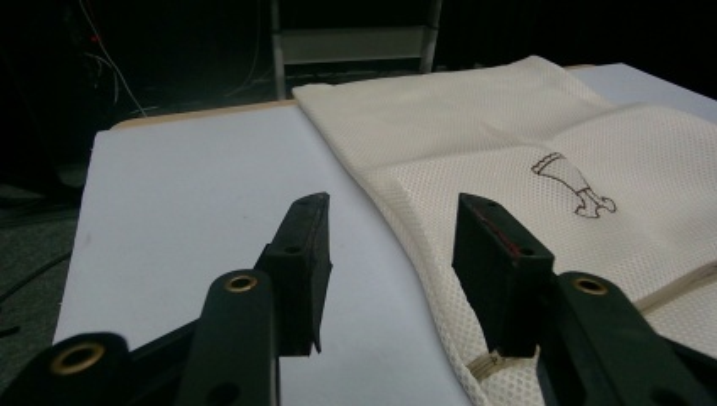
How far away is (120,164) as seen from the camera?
12.98 inches

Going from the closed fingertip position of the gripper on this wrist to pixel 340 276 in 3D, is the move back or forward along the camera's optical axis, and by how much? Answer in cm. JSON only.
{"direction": "forward", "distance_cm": 14.2}

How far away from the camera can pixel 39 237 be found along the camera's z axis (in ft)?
3.348

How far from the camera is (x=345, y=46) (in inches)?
64.86

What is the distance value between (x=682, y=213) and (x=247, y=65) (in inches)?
64.28

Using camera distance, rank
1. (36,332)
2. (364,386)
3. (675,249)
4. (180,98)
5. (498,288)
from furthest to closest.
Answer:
(180,98), (36,332), (675,249), (364,386), (498,288)

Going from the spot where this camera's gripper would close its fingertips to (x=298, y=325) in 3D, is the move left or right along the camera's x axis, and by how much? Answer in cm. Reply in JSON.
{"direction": "left", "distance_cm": 2.2}

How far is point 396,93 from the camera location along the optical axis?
0.473 metres

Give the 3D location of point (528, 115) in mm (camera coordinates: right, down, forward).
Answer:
(210, -108, 452)

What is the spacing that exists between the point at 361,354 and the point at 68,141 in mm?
1387

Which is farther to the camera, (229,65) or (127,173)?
(229,65)

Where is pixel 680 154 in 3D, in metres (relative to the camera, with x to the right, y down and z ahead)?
(0.324, -0.049, 0.366)

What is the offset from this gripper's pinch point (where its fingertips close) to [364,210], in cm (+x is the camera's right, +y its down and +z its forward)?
(-0.5, -0.1, 19.4)

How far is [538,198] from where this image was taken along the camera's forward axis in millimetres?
323

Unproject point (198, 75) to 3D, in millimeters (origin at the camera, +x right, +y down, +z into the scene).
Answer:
(-678, -544, 1551)

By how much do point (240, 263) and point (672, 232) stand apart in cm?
34.7

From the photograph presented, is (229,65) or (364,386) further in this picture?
(229,65)

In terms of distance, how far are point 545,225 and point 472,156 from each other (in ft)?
0.279

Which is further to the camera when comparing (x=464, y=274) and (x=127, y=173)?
(x=127, y=173)

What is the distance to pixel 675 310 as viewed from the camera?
24.3 centimetres

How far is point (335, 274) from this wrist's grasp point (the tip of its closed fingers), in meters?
0.150

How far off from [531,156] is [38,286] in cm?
113.0

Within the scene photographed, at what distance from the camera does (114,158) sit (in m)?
0.336

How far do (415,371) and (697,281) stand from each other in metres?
0.224

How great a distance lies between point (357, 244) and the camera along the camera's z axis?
27.9 centimetres

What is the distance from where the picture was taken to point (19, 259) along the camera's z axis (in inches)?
37.76

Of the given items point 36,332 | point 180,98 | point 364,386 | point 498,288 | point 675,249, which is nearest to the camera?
point 498,288
